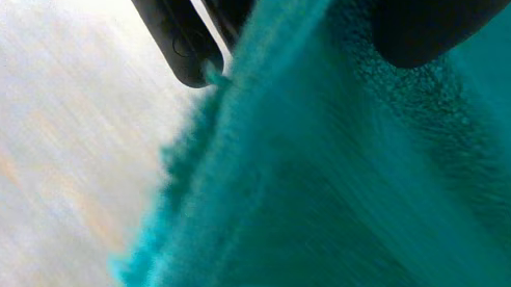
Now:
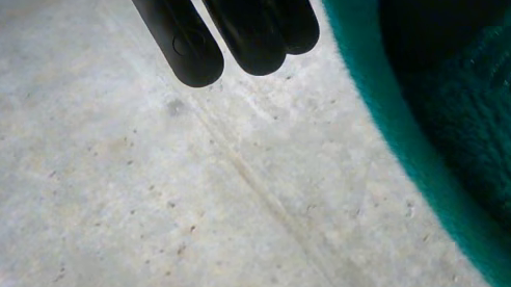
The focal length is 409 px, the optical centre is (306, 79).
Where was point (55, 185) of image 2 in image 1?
out of view
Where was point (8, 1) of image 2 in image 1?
out of view
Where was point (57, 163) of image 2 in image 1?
out of view
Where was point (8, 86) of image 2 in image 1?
out of view
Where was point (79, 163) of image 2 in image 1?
out of view
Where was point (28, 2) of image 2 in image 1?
out of view
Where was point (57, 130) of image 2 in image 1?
out of view
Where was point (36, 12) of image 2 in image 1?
out of view
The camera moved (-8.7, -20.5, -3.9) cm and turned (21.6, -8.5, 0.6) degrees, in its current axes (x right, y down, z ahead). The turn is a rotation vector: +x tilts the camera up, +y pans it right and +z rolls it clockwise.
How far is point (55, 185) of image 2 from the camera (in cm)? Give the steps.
Match in image 1: out of view, so can't triangulate
Estimated depth: about 77.7 cm
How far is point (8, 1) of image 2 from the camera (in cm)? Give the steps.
Match in image 1: out of view, so can't triangulate
Estimated depth: about 113.9 cm
